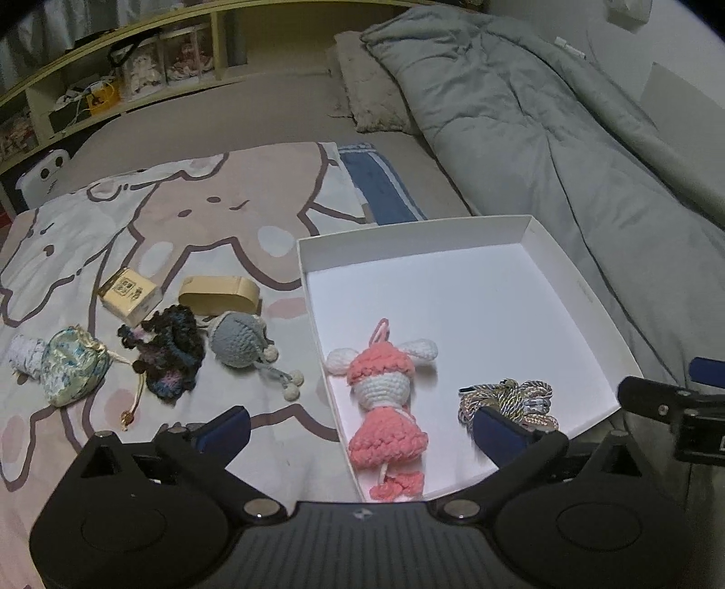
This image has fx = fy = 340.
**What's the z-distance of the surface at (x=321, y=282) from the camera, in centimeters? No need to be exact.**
37 cm

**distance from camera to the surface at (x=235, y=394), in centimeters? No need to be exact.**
29 cm

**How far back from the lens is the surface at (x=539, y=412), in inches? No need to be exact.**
10 in

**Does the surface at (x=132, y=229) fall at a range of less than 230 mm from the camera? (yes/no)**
No

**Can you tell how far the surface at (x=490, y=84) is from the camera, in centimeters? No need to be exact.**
50 cm

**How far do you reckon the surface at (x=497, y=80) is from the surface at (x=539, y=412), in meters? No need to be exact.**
0.64 m

